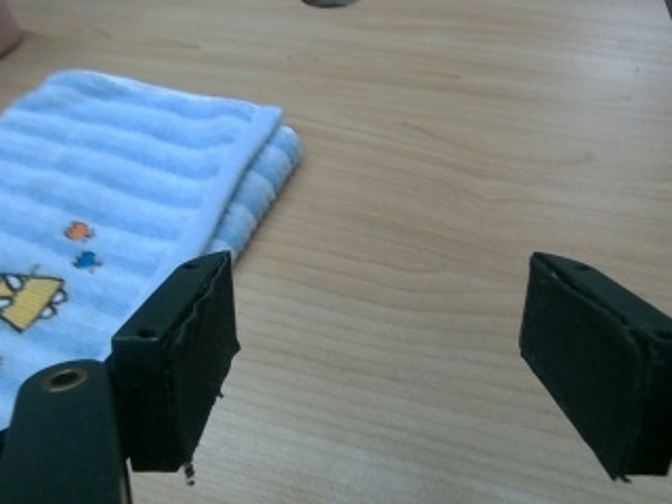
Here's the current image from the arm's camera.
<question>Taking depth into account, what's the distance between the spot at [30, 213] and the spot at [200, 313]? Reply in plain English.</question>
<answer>Measured point to point, the spot at [30, 213] and the spot at [200, 313] are 6.2 inches apart.</answer>
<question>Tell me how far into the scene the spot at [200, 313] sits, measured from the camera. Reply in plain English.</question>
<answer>The spot at [200, 313] appears at a camera distance of 3.1 inches.</answer>
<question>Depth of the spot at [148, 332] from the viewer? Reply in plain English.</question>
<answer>The spot at [148, 332] is at a depth of 2.7 inches.</answer>
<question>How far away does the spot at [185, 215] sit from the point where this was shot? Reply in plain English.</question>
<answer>The depth of the spot at [185, 215] is 7.5 inches.</answer>
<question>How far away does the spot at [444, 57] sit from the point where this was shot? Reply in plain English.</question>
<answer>The spot at [444, 57] lies at roughly 11.5 inches from the camera.</answer>
